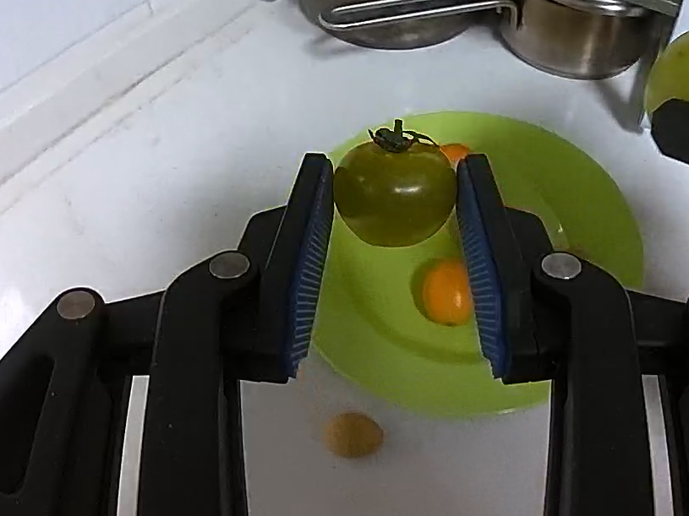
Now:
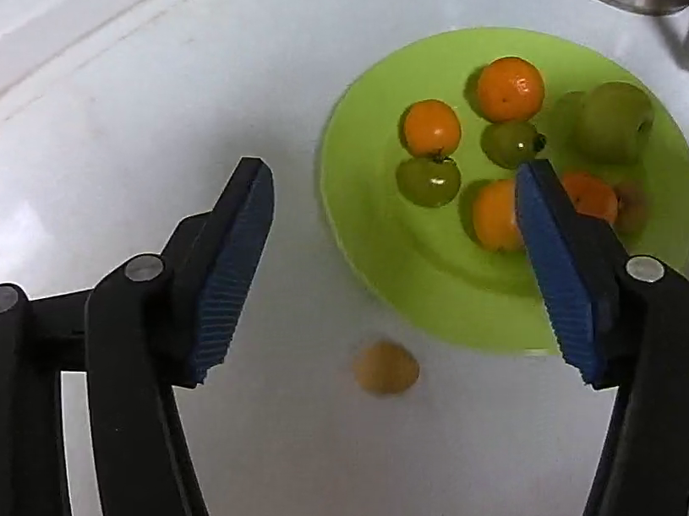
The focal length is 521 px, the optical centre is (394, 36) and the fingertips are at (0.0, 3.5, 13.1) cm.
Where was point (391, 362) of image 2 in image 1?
[356, 429]
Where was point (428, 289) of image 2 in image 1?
[386, 363]
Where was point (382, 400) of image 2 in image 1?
[352, 463]
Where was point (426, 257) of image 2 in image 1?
[383, 333]
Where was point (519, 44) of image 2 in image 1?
[467, 126]
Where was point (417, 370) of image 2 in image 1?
[381, 435]
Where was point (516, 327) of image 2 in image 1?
[469, 392]
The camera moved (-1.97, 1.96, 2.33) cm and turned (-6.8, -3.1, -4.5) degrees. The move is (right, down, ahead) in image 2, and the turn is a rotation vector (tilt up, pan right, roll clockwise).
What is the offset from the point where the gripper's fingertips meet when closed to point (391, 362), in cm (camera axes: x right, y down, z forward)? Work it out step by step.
Same point in image 1: (356, 429)
Lens distortion: too large to triangulate
Estimated depth: about 19.2 cm
Right of the camera: about -0.1 cm
Down from the camera: about 14.0 cm
Offset = (right, down, depth) - fingertips = (-0.1, 14.0, 19.2) - (0.0, 3.5, 13.1) = (-0.1, 10.5, 6.1) cm
Would closing now pinch that exact spot? no
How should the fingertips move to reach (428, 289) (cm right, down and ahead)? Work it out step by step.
Same point in image 1: (386, 363)
Lens distortion: too large to triangulate
Estimated depth: about 22.7 cm
Right of the camera: about 1.6 cm
Down from the camera: about 12.1 cm
Offset = (right, down, depth) - fingertips = (1.6, 12.1, 22.7) - (0.0, 3.5, 13.1) = (1.6, 8.6, 9.6) cm
Would closing now pinch that exact spot? no
